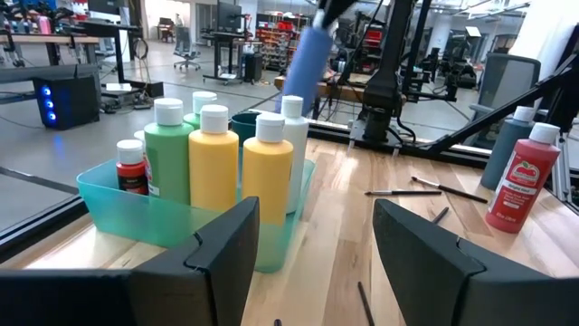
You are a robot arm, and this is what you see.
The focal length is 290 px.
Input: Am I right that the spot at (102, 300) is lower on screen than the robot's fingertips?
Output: yes
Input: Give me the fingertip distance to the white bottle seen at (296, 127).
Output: approx. 274 millimetres
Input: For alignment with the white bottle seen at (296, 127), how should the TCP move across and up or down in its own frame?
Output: 6 millimetres to the left; 27 millimetres down
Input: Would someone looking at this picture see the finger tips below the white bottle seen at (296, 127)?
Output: yes
